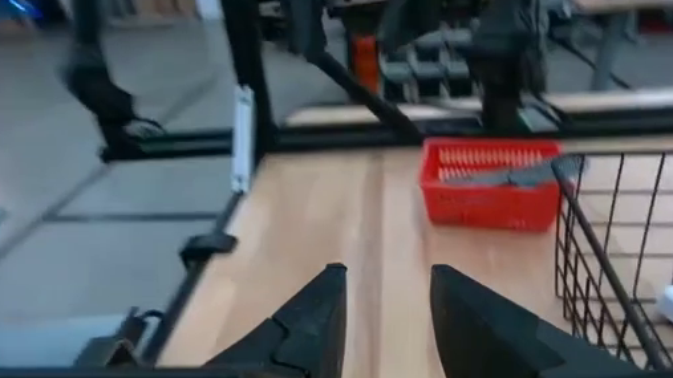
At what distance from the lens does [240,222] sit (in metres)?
0.516

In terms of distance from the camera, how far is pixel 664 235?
1.384 feet

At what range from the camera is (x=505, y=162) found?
0.512 metres

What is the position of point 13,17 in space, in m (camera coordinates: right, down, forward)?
(-3.595, -1.904, 4.915)

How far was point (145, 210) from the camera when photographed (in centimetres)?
223.3

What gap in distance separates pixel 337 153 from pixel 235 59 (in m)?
0.195

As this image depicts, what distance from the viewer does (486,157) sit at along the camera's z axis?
0.517 meters

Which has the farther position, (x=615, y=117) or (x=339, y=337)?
(x=615, y=117)

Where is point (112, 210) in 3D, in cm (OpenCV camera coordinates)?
(-117.4, 11.3, 226.2)

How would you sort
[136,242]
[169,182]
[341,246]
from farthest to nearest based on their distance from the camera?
[169,182], [136,242], [341,246]

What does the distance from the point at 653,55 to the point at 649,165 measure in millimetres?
3437

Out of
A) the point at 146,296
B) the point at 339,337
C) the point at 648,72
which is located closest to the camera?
the point at 339,337

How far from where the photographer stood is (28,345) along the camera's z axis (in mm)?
623

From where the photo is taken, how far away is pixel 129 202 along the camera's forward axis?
233.3cm

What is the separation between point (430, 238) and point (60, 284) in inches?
72.58

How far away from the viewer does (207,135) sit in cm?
70.8

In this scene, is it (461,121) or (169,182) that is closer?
(461,121)

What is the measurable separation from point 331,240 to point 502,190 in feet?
0.607

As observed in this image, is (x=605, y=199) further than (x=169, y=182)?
No

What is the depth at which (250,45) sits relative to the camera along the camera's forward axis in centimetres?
58.0

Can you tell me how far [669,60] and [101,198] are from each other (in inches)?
152.84

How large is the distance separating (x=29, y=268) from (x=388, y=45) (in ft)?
7.104

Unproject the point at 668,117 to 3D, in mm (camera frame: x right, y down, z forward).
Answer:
(474, -102, 604)
